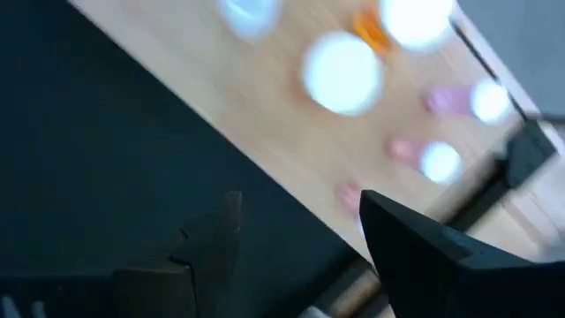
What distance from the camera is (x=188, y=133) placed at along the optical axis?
0.280 metres

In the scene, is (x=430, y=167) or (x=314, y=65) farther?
(x=430, y=167)

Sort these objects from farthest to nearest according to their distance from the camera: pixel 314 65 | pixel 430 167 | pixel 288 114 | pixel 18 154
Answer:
pixel 18 154 > pixel 288 114 > pixel 430 167 > pixel 314 65

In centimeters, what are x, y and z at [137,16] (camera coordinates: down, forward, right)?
(-10.7, 21.3, -10.8)

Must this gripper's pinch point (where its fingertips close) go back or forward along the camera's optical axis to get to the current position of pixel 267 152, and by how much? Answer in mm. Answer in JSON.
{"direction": "forward", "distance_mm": 137}

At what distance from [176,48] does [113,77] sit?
0.280 feet

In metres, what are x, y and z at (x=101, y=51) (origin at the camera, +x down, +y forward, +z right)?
(-0.097, 0.257, -0.163)

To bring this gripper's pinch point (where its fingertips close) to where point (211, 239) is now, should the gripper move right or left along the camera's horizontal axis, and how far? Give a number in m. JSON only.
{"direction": "left", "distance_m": 0.028}

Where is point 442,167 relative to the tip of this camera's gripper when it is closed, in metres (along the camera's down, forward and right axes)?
(-0.013, 0.086, 0.100)

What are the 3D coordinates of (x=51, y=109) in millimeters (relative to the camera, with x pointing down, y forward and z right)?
(-46, 263, -213)

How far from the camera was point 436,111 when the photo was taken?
0.246m

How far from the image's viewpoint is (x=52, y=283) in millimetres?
34

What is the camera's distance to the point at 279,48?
8.94 inches

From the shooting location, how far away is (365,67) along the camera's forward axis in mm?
172

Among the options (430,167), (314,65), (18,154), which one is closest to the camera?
(314,65)

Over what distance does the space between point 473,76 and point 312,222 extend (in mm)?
205

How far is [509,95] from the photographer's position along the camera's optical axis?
0.262 m

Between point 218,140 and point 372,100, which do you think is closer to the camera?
point 372,100

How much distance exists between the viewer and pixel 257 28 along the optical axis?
0.706 ft

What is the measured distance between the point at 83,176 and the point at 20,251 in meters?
0.105

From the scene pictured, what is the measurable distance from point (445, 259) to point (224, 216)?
0.183 ft

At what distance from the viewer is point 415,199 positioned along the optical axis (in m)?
0.268

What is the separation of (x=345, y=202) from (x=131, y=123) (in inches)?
8.50

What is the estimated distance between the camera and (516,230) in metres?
0.329

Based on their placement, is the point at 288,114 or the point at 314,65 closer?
the point at 314,65

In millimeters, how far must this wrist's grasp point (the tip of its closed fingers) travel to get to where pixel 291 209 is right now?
200

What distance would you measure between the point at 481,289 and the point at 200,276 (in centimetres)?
5.6
